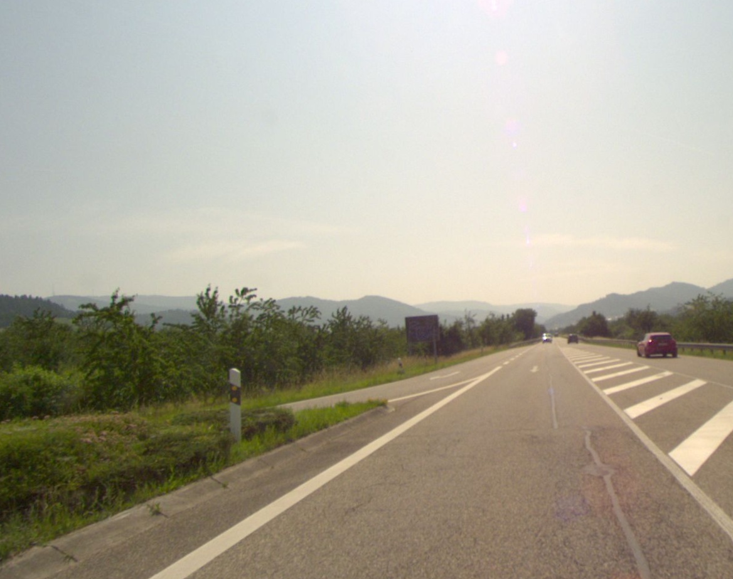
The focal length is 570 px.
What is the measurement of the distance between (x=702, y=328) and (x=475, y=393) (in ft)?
136

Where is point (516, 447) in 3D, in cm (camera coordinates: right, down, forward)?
(223, 234, 815)

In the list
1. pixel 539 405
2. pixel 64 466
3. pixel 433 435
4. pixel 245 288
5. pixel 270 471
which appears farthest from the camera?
pixel 245 288

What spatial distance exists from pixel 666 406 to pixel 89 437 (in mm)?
10596

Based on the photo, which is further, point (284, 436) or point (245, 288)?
point (245, 288)

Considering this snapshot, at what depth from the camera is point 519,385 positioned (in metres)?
18.4

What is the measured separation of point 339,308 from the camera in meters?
62.5

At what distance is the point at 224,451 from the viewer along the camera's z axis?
7.58 metres

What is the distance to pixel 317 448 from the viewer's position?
30.8ft

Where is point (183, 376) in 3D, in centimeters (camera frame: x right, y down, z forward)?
(-613, 324, 2368)

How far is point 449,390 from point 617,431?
32.6ft

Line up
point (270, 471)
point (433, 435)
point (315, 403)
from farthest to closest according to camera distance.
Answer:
point (315, 403) > point (433, 435) > point (270, 471)

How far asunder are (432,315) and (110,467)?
34.3 meters

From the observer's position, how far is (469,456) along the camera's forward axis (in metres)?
7.85

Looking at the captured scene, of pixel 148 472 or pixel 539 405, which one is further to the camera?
pixel 539 405

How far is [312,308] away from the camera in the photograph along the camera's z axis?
44.6 metres

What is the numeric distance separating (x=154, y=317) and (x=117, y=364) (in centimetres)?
244

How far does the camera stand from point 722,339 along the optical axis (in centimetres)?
4572

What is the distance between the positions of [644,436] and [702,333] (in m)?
48.8

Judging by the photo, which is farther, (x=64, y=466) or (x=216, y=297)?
(x=216, y=297)

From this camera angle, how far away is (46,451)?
21.3 feet

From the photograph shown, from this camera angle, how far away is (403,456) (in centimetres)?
836

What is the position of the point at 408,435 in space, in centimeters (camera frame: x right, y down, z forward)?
(81, 258, 1028)
